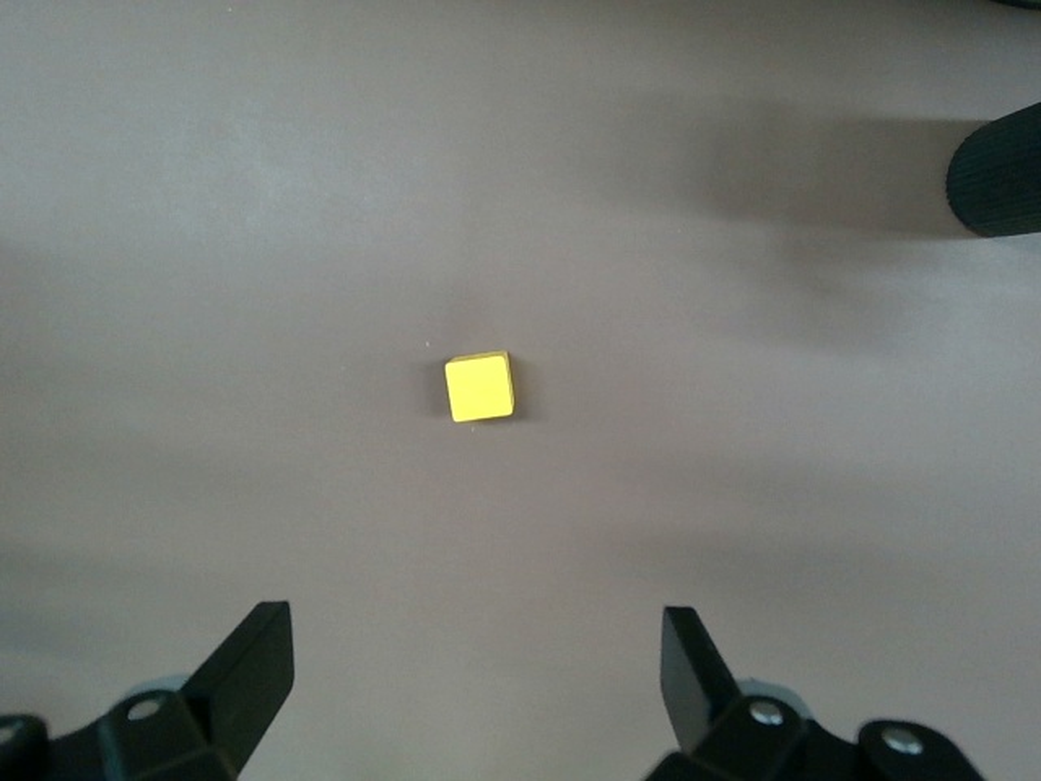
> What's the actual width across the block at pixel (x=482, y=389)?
The block at pixel (x=482, y=389): about 5.4 centimeters.
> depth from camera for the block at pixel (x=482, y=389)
51.2 centimeters or so.
